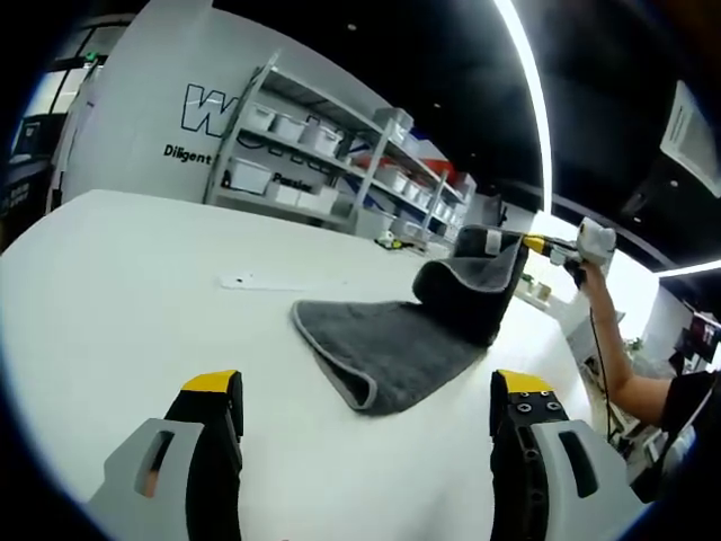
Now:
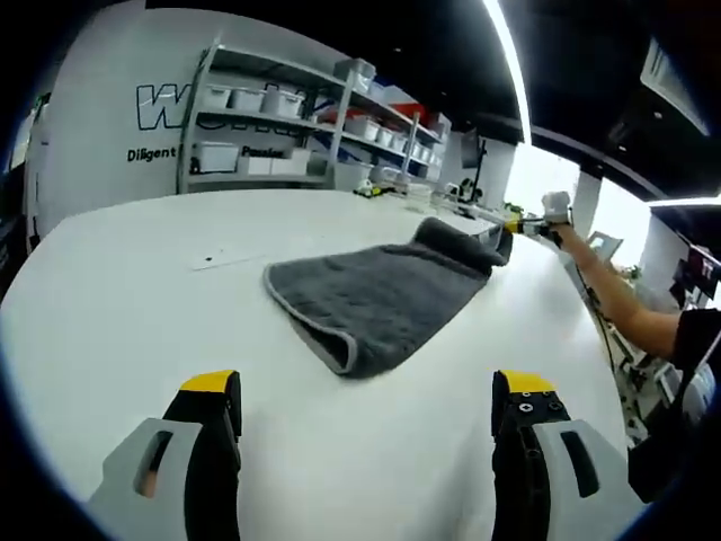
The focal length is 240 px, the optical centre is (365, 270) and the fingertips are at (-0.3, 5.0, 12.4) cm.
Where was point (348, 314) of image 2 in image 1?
[367, 359]
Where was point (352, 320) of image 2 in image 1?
[370, 365]
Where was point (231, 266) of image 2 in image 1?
[260, 292]
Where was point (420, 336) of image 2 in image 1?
[426, 388]
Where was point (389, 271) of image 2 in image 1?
[404, 326]
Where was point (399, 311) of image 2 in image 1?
[410, 364]
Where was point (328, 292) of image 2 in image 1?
[350, 336]
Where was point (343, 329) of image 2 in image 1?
[363, 371]
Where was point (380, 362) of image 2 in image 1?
[392, 404]
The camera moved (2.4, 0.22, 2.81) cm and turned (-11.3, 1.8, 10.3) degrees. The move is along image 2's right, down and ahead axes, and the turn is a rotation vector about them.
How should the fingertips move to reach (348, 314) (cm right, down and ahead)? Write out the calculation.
Match in image 1: (367, 359)
Lens distortion: small
With the camera's turn undone = (367, 359) rotated by (11.3, -1.8, -10.3) degrees = (371, 307)
Disparity in x = 371 − 348 = 23 px
Pixels from centre = 371 − 365 = 6 px
Depth = (focal length × move right − pixels from centre × move ahead) / disparity = (240 × 2.4 − 6 × 2.81) / 23 = (576 − 16.86) / 23 = 559.14 / 23 = 24.3 cm
Right of the camera = (x − centre x) × depth / focal length = (348 − 365) × 24.3 / 240 = -1.7 cm
Down from the camera = (y − centre y) × depth / focal length = (314 − 270) × 24.3 / 240 = 4.5 cm
From the fingertips = (right, down, depth) − fingertips = (-1.7, 4.5, 24.3) − (-0.3, 5.0, 12.4) = (-1.4, -0.5, 11.9) cm
If I closed now, would that point be between the fingertips? no
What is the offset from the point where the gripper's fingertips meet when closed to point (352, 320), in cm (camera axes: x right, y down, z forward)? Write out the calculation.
Match in image 1: (370, 365)
Lens distortion: too large to triangulate
Depth ≈ 22.9 cm
Right of the camera = (x − centre x) × depth / focal length = (352 − 365) × 22.9 / 240 = -1.2 cm
Down from the camera = (y − centre y) × depth / focal length = (320 − 270) × 22.9 / 240 = 4.8 cm
From the fingertips = (right, down, depth) − fingertips = (-1.2, 4.8, 22.9) − (-0.3, 5.0, 12.4) = (-0.9, -0.2, 10.5) cm
If I closed now, would that point be between the fingertips? no
